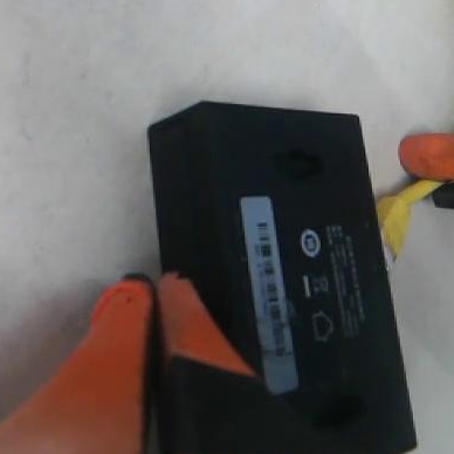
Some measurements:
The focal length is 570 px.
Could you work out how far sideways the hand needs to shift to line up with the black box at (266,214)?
2.2 cm right
